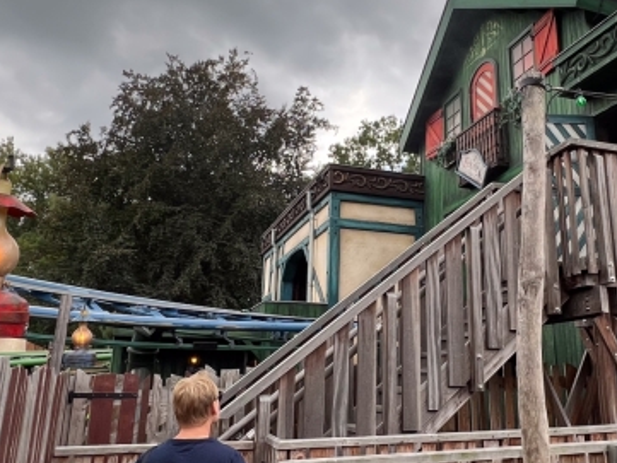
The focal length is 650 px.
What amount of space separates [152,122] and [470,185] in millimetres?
18413

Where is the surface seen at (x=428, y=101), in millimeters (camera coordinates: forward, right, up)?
(18116, 3431, 3697)

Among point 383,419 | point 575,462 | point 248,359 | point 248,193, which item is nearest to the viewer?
point 575,462

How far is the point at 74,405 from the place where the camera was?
782 centimetres

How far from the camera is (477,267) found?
761cm

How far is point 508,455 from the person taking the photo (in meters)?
5.21

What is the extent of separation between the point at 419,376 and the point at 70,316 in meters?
6.08

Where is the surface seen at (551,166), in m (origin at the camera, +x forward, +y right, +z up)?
(8.66, 3.37, 0.90)

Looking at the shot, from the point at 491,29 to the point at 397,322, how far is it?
10347 millimetres

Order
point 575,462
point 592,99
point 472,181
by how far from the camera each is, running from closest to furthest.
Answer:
point 575,462 → point 592,99 → point 472,181

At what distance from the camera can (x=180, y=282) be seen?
27.3 m

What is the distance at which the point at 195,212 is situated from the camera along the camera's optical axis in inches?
1117

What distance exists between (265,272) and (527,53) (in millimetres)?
13416

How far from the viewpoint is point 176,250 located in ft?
92.1

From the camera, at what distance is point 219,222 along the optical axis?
95.0ft

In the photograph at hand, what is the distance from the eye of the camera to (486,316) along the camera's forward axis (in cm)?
750

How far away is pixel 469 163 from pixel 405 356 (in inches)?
303

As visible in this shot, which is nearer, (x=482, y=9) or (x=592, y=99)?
(x=592, y=99)

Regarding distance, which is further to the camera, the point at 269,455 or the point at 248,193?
the point at 248,193

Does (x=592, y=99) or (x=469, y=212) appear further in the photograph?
(x=592, y=99)

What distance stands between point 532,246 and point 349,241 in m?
12.5

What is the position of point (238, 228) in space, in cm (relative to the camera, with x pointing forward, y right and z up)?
(2913, -286, 20)

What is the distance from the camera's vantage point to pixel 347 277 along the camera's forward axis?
1624cm
